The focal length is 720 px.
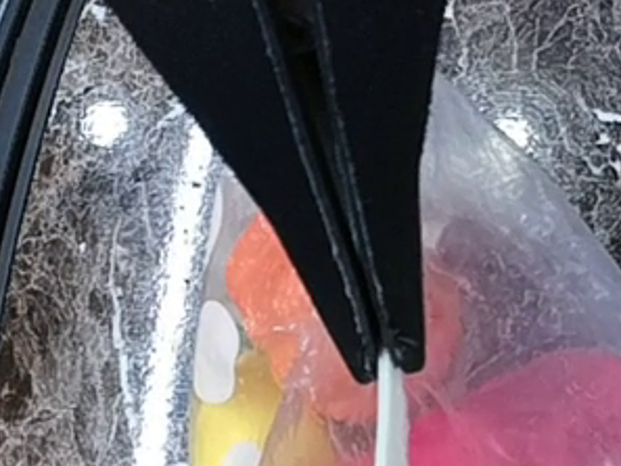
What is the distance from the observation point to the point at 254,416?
179 millimetres

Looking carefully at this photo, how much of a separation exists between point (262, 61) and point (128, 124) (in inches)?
12.21

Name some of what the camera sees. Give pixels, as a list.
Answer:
- orange-red round food (274, 310)

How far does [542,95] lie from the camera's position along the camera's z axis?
0.350m

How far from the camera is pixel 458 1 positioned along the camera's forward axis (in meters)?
0.373

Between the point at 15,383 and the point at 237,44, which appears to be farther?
the point at 15,383

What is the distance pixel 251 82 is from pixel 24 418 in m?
0.313

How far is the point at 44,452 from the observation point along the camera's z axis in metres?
0.336

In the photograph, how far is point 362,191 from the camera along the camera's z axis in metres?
0.095

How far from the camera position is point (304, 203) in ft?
0.317

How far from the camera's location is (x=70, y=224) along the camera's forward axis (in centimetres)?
36.8

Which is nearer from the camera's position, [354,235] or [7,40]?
[354,235]

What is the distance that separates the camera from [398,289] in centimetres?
10.3

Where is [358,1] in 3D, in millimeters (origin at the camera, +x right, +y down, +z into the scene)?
(5, -28, 82)

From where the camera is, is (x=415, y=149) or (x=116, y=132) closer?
(x=415, y=149)

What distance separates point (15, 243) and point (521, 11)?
30.3cm

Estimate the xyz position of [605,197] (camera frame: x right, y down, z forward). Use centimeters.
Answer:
(14.4, -1.7, 33.0)
